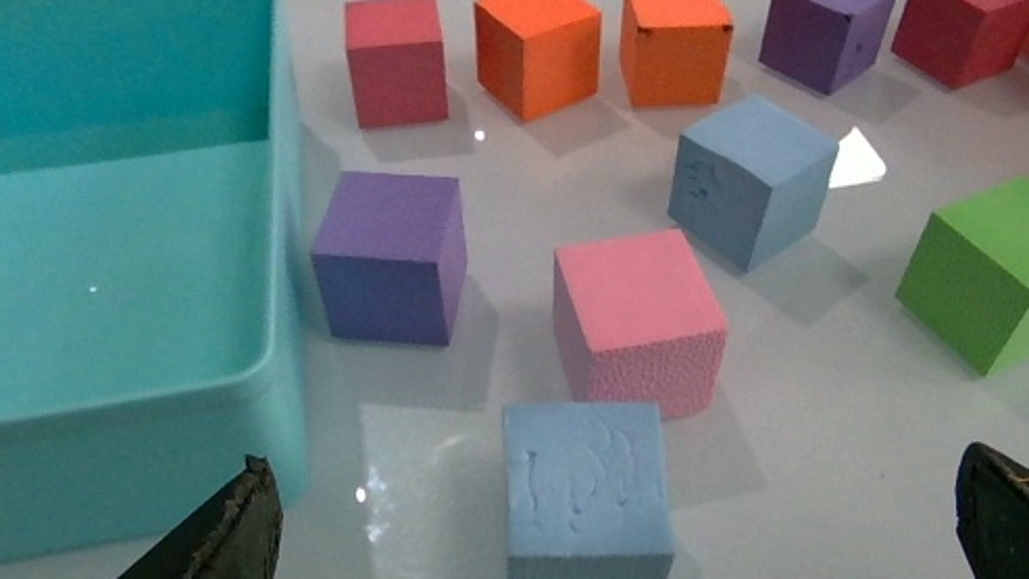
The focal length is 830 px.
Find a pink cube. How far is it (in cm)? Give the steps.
Position in the image: (392, 36)
Edges: (349, 65), (443, 57)
Span in pixels = √((443 − 349)² + (65 − 57)²) = 94 px
True span ≈ 5.7 cm
Distance = focal length × true span / span in pixels = 830 × 5.7 / 94 = 50.3 cm
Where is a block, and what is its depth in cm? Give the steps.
Position in the image: (588, 494)
Edges: (509, 514), (667, 510)
Span in pixels = √((667 − 509)² + (514 − 510)²) = 158 px
True span ≈ 5.4 cm
Distance = focal length × true span / span in pixels = 830 × 5.4 / 158 = 28.4 cm
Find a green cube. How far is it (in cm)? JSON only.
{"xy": [1009, 267], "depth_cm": 36.1}
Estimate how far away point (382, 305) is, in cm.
39.1
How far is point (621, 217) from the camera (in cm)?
48.1
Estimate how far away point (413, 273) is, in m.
0.372
